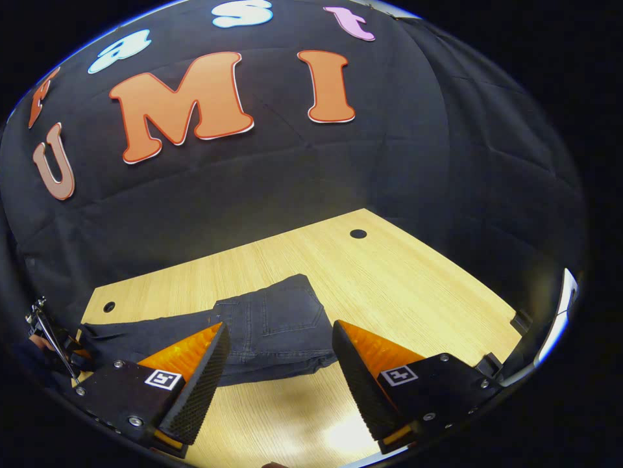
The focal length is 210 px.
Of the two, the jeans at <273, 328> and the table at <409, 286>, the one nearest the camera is the jeans.
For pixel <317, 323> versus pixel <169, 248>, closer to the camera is pixel <317, 323>.
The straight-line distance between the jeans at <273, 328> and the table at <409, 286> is 32.8 cm.
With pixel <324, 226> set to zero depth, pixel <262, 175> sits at -18.7 cm.
